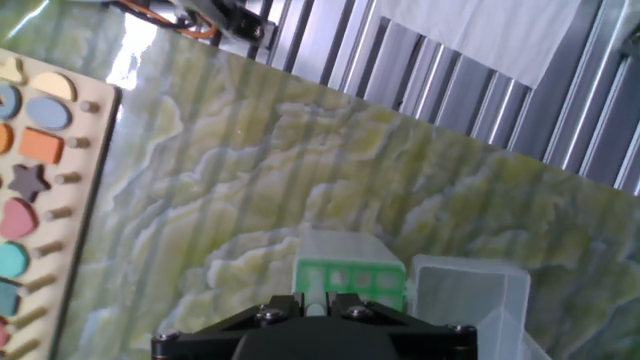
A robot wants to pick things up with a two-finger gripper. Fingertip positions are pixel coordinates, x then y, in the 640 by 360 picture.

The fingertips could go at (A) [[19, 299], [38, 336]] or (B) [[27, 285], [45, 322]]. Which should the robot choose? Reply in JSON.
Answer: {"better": "A", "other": "slips"}

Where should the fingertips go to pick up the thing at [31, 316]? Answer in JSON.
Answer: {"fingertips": [[22, 304], [36, 331]]}

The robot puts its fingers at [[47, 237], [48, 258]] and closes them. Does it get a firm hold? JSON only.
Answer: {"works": true}

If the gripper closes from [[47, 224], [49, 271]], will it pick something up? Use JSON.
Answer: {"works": true}

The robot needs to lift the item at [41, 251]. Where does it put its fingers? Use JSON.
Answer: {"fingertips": [[47, 232], [48, 263]]}

